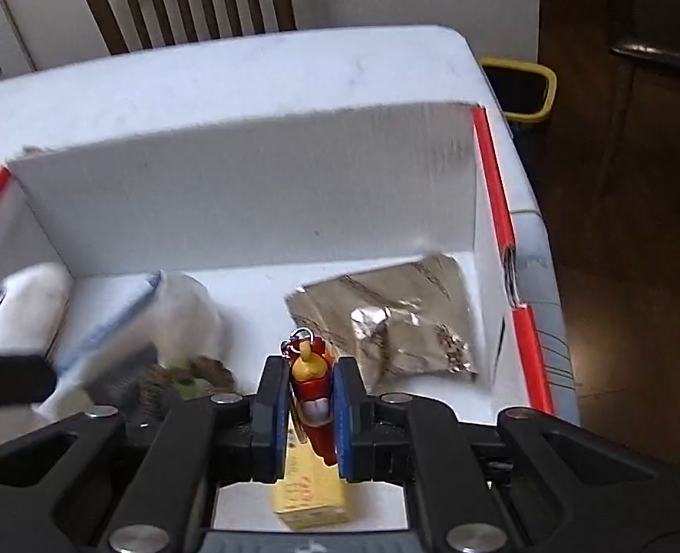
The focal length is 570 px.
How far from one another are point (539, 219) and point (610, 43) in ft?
3.060

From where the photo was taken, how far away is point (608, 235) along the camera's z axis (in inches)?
51.14

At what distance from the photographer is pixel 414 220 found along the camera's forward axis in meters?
0.329

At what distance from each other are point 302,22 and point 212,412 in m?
1.291

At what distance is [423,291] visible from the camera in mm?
292

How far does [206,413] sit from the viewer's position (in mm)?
93

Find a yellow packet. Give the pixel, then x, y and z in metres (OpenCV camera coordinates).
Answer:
(311, 493), at (-0.011, 0.093, 0.236)

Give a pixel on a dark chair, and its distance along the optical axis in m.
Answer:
(669, 26), 1.062 m

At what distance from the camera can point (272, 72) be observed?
0.517m

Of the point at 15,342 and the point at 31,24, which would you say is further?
the point at 31,24

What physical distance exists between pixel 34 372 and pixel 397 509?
171mm

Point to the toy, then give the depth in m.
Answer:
(23, 305), 0.173 m

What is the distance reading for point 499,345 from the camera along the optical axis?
0.244 m

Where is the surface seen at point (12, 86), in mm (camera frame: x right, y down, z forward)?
(-412, -234, 612)

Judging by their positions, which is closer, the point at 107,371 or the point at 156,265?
the point at 107,371

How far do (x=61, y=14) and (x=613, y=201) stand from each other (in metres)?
1.471

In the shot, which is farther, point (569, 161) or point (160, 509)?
point (569, 161)

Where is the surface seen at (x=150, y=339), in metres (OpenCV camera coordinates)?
(-0.092, 0.031, 0.270)

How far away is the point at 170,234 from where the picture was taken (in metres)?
0.344

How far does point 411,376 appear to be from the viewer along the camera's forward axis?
0.296 metres

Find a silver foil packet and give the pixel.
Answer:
[384, 312]
